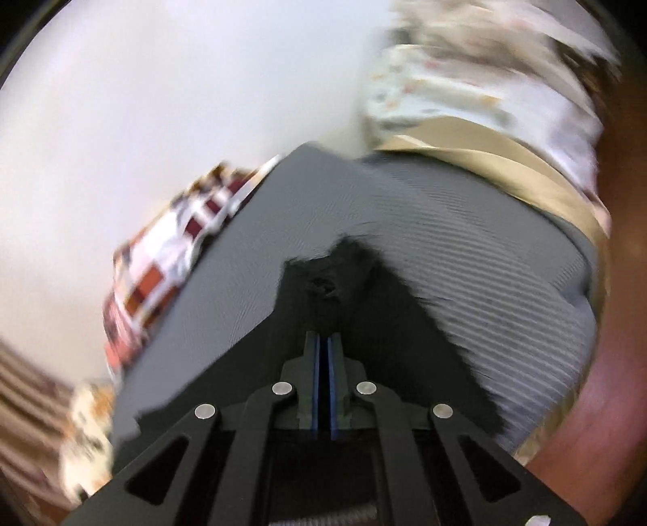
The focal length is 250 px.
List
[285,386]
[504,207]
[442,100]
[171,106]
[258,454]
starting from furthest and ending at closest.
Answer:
[171,106] → [442,100] → [504,207] → [285,386] → [258,454]

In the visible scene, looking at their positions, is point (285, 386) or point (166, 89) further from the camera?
point (166, 89)

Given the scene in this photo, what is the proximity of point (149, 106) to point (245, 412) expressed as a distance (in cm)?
70.2

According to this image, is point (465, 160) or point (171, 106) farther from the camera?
point (171, 106)

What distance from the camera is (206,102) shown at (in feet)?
1.505

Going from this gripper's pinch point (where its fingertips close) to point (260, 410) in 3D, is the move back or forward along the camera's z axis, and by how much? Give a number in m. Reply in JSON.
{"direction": "back", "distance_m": 0.062}

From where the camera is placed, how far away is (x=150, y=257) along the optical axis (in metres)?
0.486

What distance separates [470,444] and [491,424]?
69 millimetres

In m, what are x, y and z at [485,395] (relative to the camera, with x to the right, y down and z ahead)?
(0.090, 0.067, 0.103)

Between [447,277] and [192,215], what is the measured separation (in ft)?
1.738

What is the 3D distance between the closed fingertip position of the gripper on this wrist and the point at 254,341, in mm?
120

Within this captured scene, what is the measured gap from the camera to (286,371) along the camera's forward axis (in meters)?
0.092

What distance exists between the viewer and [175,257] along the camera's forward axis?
49.4 cm

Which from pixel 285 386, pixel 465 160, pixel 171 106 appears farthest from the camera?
pixel 171 106

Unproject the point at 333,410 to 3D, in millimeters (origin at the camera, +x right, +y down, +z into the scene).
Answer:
(4, 44, 72)

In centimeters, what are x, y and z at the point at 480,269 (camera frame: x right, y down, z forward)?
(10.6, -0.3, 14.2)

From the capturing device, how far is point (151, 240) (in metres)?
0.498

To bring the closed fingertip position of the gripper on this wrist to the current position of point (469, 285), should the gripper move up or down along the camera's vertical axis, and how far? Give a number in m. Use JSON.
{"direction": "up", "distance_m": 0.029}

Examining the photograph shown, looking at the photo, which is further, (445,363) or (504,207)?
(504,207)

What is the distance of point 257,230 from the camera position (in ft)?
1.301

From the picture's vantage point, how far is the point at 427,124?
35.9cm

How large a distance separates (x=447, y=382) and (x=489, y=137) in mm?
336

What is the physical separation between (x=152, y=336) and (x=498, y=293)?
72.0 centimetres

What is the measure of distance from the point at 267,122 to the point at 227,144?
0.378 ft

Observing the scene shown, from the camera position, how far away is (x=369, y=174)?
0.276 m

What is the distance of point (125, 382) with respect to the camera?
1.936 ft

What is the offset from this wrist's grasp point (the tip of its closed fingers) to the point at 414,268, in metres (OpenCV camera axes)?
(0.068, -0.040, 0.048)
